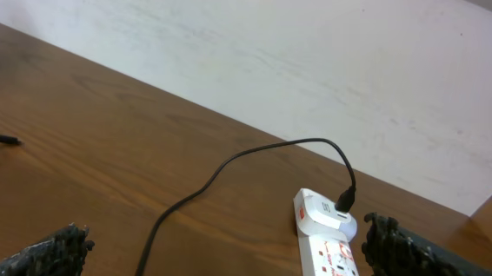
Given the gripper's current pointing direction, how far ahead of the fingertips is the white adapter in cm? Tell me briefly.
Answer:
Still 19.5 centimetres.
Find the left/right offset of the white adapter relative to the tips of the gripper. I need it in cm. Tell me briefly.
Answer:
Probably 12.8 centimetres right.
